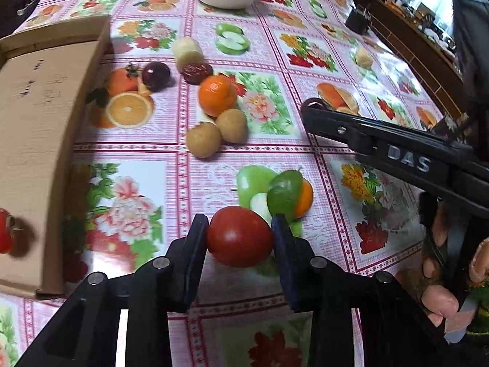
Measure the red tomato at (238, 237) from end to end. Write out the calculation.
Actual size ≈ 3.4 cm
Endpoints: (208, 227), (271, 248)
Size in pixels = √((271 − 208)² + (248 − 227)²) = 66 px
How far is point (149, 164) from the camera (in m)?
0.161
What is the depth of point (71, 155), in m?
0.141
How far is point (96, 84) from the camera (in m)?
0.189
